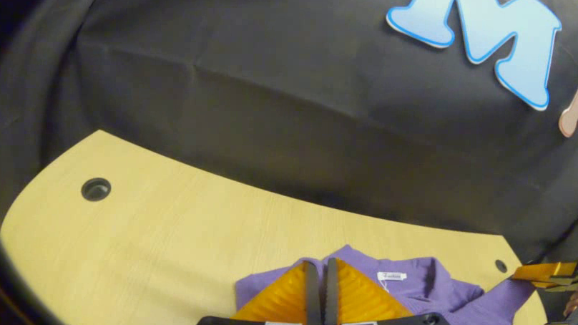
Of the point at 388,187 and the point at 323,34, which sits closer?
the point at 323,34

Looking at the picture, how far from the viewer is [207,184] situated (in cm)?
40.6

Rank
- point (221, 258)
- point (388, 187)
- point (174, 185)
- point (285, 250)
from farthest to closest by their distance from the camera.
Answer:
point (388, 187)
point (174, 185)
point (285, 250)
point (221, 258)

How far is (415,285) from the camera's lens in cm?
28.8

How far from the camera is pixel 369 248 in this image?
0.365 m

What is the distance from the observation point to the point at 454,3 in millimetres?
231

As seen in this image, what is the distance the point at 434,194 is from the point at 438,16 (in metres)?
0.426

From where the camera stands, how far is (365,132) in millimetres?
394

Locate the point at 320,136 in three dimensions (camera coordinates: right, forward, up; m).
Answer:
(0.057, 0.416, 0.055)

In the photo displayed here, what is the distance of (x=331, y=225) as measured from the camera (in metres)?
0.399

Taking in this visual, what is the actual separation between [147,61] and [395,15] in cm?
53.6

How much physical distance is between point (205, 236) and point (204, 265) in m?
0.054

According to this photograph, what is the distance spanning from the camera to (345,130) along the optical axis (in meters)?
0.400

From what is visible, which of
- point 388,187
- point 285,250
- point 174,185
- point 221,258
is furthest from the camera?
point 388,187

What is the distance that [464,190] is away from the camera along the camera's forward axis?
1.367 feet

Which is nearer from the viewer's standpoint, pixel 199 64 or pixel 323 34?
pixel 323 34

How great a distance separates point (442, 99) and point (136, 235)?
56.2 cm

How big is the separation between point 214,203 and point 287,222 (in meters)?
0.130

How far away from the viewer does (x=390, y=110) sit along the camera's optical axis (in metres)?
0.364

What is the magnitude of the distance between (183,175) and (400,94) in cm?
43.1

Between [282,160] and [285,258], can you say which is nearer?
[285,258]

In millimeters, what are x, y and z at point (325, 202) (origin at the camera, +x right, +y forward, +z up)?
(78, 485, -99)

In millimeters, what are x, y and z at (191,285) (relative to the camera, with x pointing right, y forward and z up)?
(-130, 231, -175)
